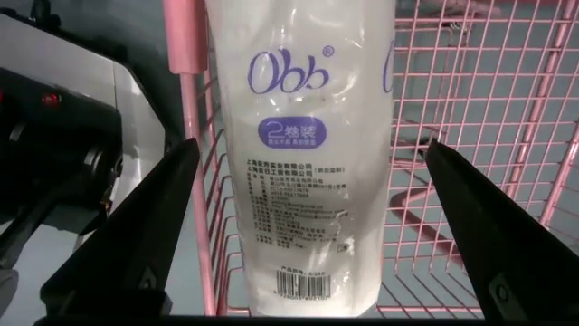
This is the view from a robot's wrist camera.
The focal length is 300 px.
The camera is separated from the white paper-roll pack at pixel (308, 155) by 117 millimetres.
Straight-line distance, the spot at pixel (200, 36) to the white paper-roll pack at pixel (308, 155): 73 millimetres.
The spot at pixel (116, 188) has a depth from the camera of 700 millimetres.
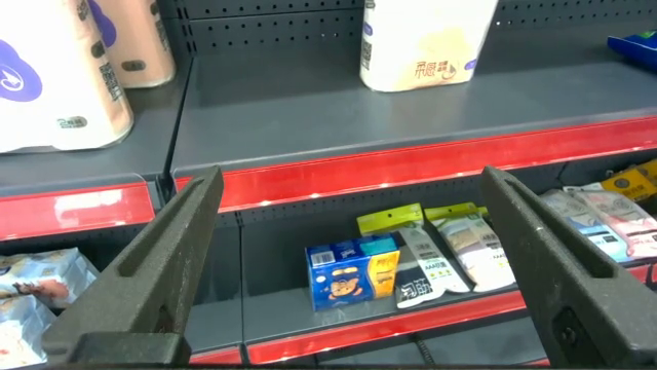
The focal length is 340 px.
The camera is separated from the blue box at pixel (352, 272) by 597 millimetres.
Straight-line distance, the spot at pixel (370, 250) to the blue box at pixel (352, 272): 52 millimetres.
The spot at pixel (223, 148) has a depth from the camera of 350 millimetres.
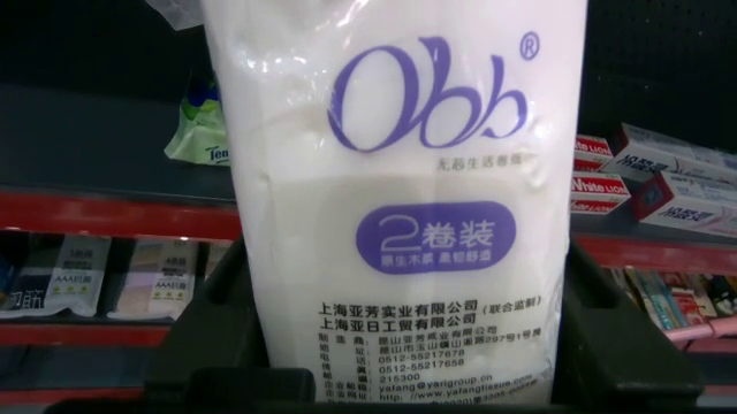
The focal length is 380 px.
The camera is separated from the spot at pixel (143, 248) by 726 millimetres.
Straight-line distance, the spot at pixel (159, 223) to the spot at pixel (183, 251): 405 millimetres.
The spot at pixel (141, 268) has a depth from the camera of 704 millimetres.
